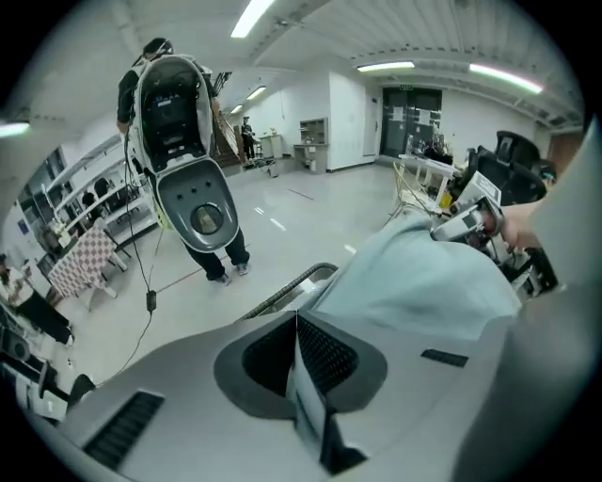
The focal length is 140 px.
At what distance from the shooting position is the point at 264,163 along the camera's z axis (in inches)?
134.58

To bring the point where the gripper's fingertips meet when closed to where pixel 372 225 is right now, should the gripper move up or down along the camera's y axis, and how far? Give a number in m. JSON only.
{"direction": "up", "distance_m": 0.240}

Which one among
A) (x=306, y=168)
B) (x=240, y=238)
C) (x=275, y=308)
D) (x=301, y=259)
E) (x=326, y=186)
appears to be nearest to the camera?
(x=275, y=308)

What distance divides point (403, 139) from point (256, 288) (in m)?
5.612

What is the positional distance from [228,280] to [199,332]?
463 millimetres

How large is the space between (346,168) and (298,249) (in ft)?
10.974

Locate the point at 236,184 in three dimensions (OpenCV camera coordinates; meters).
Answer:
(-1.456, -1.367, 3.101)

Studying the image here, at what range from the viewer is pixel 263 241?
58.55 inches

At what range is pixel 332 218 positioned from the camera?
1.714 meters

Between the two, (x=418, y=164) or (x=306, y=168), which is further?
(x=306, y=168)

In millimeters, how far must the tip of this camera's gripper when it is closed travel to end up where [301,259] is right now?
1152

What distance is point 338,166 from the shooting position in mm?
3350

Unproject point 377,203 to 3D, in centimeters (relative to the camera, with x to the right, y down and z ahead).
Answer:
(122.1, -57.2, 196.1)

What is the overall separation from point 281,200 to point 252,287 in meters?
1.596

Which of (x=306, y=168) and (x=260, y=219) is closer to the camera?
(x=260, y=219)

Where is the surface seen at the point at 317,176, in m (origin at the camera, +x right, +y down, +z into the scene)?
(0.464, -1.521, 3.140)

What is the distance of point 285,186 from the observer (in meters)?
2.734

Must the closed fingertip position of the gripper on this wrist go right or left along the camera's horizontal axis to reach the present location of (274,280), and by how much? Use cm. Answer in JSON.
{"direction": "left", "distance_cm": 19.6}

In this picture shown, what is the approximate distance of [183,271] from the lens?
1225 millimetres

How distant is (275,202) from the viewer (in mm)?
2201

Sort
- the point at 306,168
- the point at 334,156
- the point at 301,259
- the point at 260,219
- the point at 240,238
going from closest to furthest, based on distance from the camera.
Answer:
the point at 240,238
the point at 301,259
the point at 260,219
the point at 334,156
the point at 306,168

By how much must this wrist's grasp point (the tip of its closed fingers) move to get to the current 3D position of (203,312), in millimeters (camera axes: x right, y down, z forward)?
(-731, 493, 799)

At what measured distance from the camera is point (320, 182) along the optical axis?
9.279 ft

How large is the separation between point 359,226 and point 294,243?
0.782 m

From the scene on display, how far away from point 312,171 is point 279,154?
1.600 m

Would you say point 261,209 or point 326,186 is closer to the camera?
point 261,209

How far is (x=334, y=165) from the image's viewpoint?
128.41 inches
